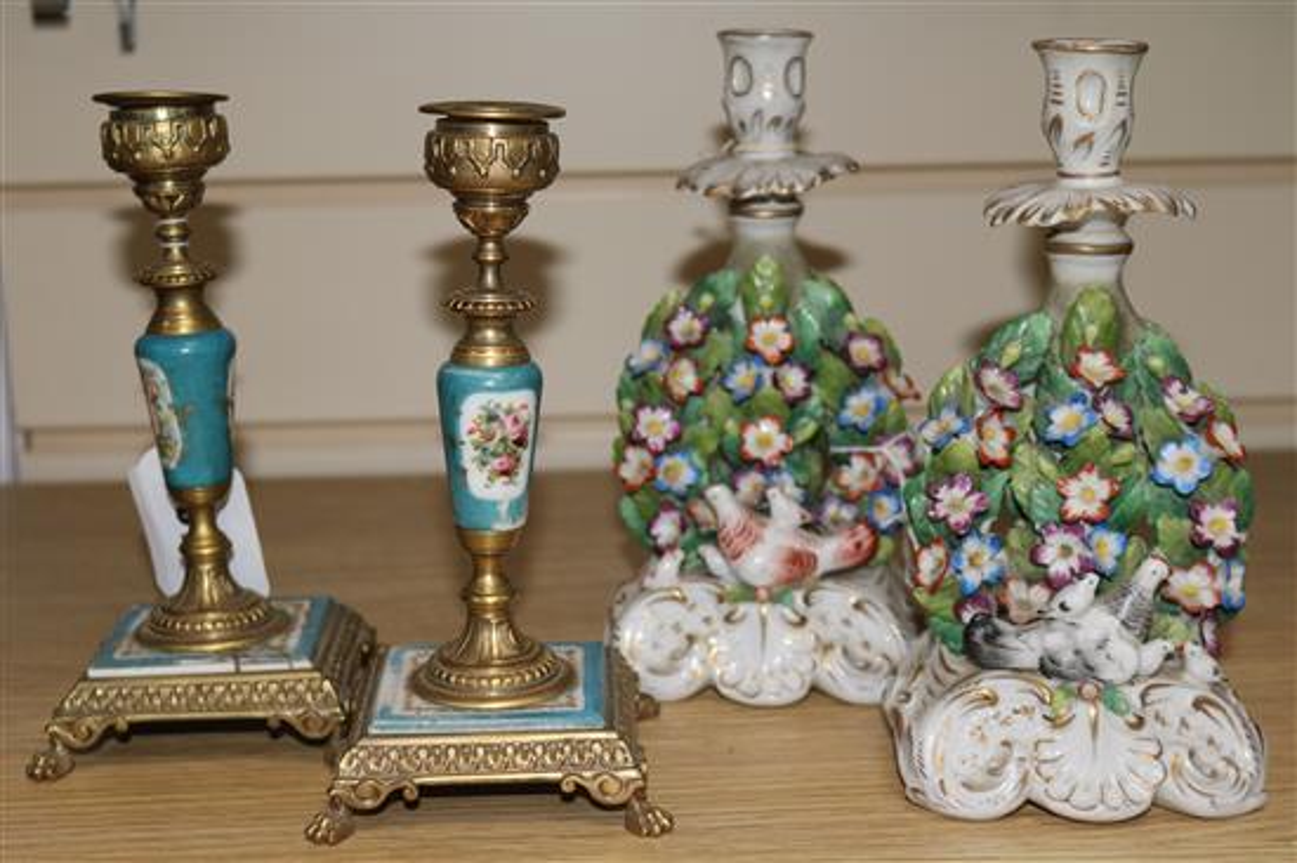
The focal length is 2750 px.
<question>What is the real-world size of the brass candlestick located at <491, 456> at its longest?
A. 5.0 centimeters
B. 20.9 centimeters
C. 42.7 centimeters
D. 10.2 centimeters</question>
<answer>B. 20.9 centimeters</answer>
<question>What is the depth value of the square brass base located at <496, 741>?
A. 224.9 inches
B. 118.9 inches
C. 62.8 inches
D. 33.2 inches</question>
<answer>D. 33.2 inches</answer>
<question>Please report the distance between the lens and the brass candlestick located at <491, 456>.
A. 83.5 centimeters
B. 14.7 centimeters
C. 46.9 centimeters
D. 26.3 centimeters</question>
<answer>A. 83.5 centimeters</answer>
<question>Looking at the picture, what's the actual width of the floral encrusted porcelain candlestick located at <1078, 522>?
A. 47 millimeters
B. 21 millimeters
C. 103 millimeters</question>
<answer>C. 103 millimeters</answer>
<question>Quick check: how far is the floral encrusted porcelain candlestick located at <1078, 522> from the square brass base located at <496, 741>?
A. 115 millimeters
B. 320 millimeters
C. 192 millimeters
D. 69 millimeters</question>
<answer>C. 192 millimeters</answer>
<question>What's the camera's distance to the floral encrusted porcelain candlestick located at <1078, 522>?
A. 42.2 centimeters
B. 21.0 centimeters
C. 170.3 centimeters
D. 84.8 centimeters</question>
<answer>D. 84.8 centimeters</answer>
